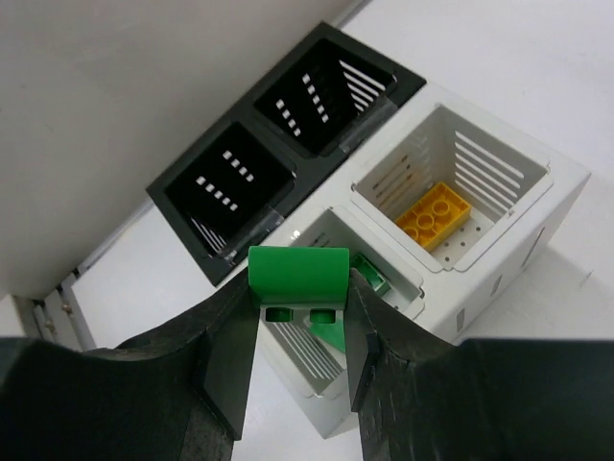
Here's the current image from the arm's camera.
(1) Scanning this image right to left, as in Arabic, would you reach the white container near x=566, y=182 after or before the centre?
Solution: before
(2) Which side of the green lego near x=297, y=276 is the yellow lego near x=434, y=216 on, right or left?
Solution: right
(3) Turned upside down by a half turn, would the image show the white container near x=566, y=182 in its left half?
Solution: yes
(4) Sweeping your eyes right to left across the picture, which one do you see second, the green lego near x=297, y=276 or the yellow lego near x=434, y=216?
Solution: the green lego
(5) Using a heat-style depth colormap where near is light and far is dark, would the yellow lego near x=434, y=216 or the green lego near x=297, y=276 be the darker patch? Answer the yellow lego near x=434, y=216 or the green lego near x=297, y=276.
Solution: the yellow lego
